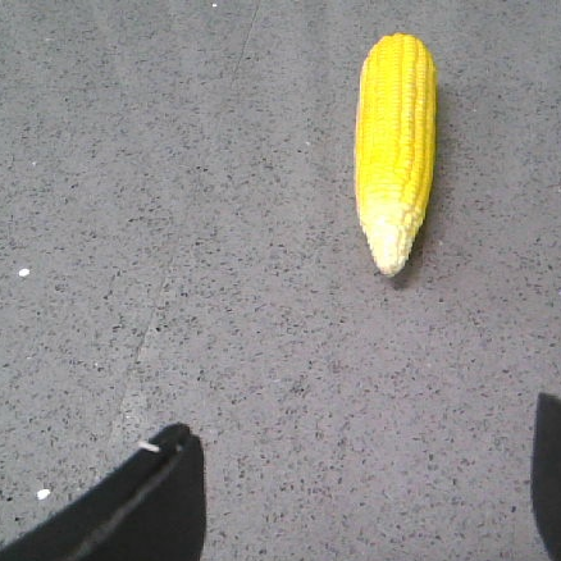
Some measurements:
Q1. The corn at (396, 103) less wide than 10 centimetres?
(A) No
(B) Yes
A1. B

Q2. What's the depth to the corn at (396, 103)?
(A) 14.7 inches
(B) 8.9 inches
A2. A

